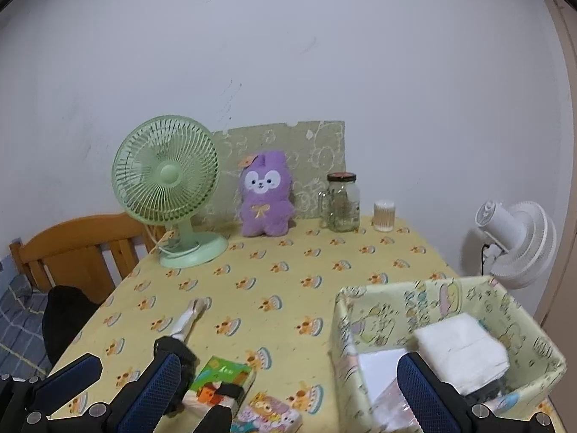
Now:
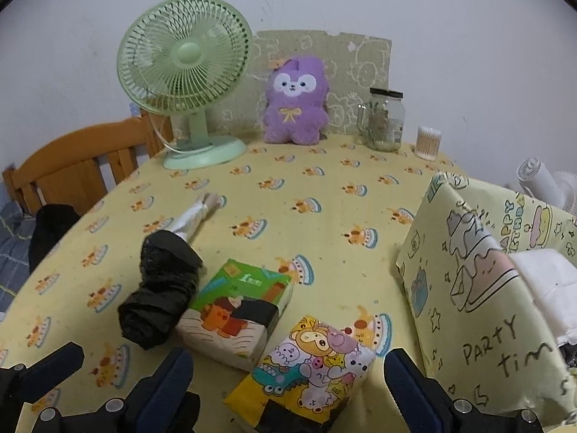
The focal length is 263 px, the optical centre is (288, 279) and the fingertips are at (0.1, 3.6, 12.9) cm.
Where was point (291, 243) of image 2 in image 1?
[257, 337]
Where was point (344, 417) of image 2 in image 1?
out of view
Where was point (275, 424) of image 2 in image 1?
out of view
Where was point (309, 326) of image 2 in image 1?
[260, 398]
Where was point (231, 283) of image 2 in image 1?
[214, 373]
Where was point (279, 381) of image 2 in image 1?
[241, 429]
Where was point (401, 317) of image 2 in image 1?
[330, 386]
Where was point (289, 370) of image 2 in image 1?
[246, 423]
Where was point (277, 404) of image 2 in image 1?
out of view
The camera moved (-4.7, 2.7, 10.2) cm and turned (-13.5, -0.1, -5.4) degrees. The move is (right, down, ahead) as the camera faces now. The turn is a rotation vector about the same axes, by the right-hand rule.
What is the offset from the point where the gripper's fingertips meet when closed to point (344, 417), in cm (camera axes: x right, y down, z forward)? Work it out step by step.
Same point in image 1: out of view, so can't triangulate
Depth by eye ~ 13.4 cm
Right of the camera ~ 3.3 cm
Down from the camera ~ 7.9 cm
Offset = (right, down, depth) - fingertips = (3.3, 7.9, 13.4) - (0.1, 3.6, 12.9) = (3.2, 4.3, 0.5) cm
Between the fingers? no
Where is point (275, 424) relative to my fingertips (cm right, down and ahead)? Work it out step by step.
Same point in image 1: out of view, so can't triangulate
Depth by eye ~ 10.9 cm
Right of the camera ~ -0.6 cm
Down from the camera ~ 6.7 cm
Offset = (right, down, depth) - fingertips = (-0.6, 6.7, 10.9) - (0.1, 3.6, 12.9) = (-0.7, 3.1, -2.0) cm
Between the fingers? no
